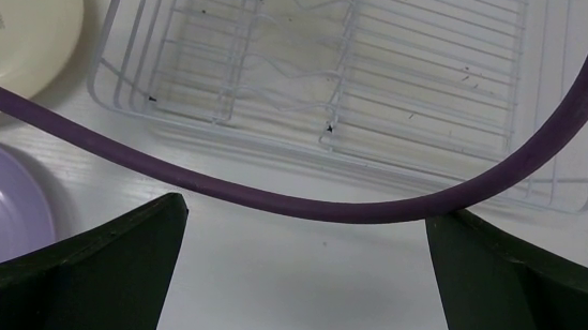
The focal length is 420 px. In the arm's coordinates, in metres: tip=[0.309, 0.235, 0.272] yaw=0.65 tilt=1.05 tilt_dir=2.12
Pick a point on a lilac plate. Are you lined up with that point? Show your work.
Lilac plate: at (9, 211)
Spot straight below the gripper: (268, 214)
Error right in the image ≈ -0.218 m
Error up in the image ≈ 0.001 m
Image right, in the arm's axes = (cos(yaw), sin(yaw)) = (cos(0.65), sin(0.65)) = (0.796, 0.605)
Image up, in the arm's axes = (-sin(yaw), cos(yaw)) = (-0.605, 0.796)
Move = error right × image right + error up × image up = -0.218 × (0.796, 0.605) + 0.001 × (-0.605, 0.796) = (-0.174, -0.131) m
Goal = tip + move = (0.309, 0.235) + (-0.174, -0.131) = (0.135, 0.104) m
Length of the move = √((-0.174)² + (-0.131)²) = 0.218 m
Lined up (within 0.02 m)? 0.218 ≥ 0.02, so no
